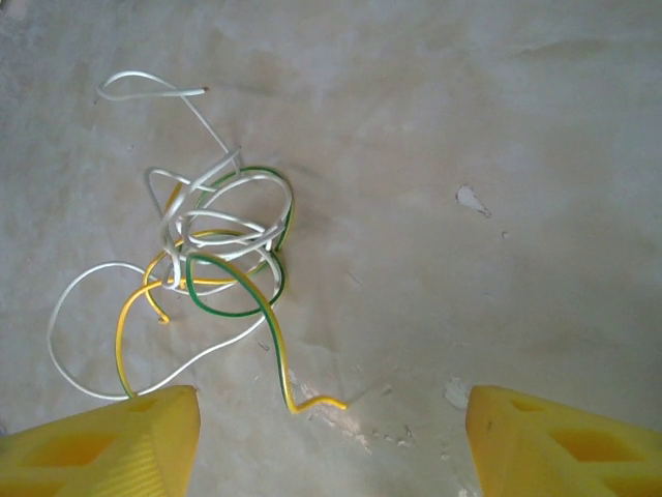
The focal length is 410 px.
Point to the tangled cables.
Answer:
[216,249]

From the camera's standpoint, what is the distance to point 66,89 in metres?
0.265

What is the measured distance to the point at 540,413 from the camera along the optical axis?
0.249 feet

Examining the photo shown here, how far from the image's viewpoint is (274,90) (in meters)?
0.165

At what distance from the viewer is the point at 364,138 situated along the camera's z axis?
0.139 metres

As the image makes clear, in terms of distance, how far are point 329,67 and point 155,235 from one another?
0.353 ft

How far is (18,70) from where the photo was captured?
1.030ft

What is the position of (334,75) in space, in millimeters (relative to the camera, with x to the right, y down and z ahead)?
(1, -66, 150)

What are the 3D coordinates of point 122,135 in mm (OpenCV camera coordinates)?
(-113, -64, 219)

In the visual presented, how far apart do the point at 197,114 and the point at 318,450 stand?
0.152m

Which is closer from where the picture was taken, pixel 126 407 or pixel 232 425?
pixel 126 407

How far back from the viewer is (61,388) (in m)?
0.207

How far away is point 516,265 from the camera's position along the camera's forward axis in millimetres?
107

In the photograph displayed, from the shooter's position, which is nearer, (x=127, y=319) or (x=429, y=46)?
(x=429, y=46)

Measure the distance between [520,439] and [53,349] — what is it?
23.6 centimetres

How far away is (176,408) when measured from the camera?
81mm

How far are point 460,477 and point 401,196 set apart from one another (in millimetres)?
80
